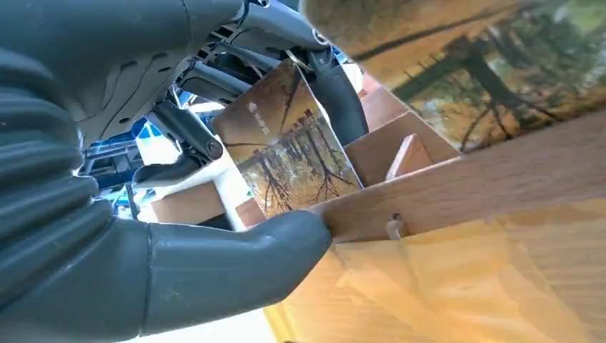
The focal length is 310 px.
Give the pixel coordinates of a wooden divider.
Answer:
(407, 156)

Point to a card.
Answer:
(286, 143)

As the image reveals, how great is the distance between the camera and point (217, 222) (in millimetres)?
981
